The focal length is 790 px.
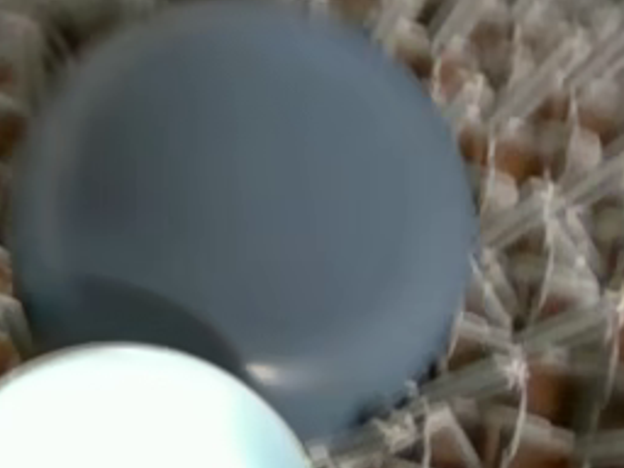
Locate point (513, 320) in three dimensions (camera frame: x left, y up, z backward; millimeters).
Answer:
(-94, -42, -404)

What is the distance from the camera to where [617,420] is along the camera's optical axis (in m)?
0.400

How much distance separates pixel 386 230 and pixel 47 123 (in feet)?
0.448

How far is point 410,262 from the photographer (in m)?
0.311

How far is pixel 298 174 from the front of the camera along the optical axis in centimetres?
30.9

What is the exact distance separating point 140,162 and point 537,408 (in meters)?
0.227

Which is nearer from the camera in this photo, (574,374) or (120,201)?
(120,201)

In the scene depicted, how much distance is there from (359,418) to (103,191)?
132 millimetres

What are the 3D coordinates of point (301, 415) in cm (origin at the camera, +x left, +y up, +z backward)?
(0.5, -6.8, -29.7)

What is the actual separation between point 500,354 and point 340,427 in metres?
0.115

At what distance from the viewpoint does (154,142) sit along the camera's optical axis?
0.980 feet

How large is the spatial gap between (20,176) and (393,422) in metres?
0.198

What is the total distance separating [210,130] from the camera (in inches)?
12.03

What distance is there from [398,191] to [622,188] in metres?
0.175

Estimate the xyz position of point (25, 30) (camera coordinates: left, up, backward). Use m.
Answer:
(0.143, 0.102, -0.382)

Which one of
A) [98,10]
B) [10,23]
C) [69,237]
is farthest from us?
[98,10]

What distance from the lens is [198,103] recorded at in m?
0.308

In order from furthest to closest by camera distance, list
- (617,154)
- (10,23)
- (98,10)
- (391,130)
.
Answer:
(617,154)
(98,10)
(10,23)
(391,130)

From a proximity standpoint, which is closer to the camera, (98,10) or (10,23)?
(10,23)

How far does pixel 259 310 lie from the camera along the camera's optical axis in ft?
0.951

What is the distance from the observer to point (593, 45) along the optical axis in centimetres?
46.9

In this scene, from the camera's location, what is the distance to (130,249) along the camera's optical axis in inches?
11.24
